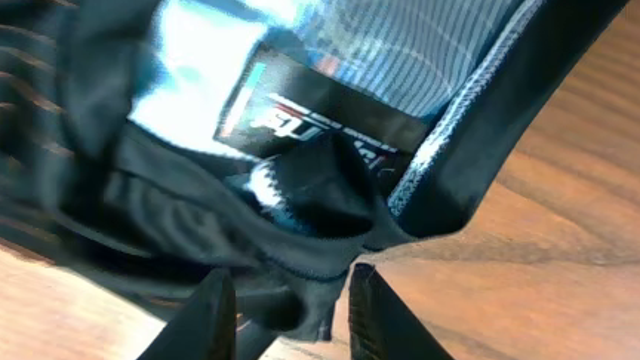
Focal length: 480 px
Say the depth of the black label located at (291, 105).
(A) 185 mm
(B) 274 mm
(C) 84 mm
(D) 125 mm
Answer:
D
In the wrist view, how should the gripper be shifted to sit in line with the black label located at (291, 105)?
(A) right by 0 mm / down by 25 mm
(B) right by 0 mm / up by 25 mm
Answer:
B
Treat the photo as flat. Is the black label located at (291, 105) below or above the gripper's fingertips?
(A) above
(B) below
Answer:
A
